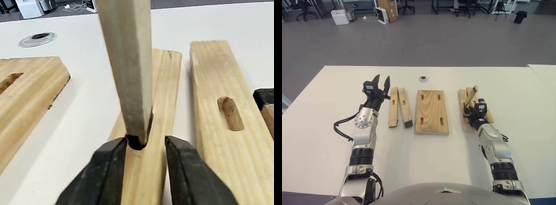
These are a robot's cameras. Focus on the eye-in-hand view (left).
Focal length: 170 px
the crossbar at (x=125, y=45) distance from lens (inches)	2.6
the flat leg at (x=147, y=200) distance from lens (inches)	3.1
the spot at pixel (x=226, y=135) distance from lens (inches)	3.9
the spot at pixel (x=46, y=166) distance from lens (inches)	5.0
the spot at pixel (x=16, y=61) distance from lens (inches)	7.6
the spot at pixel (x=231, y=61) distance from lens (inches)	6.4
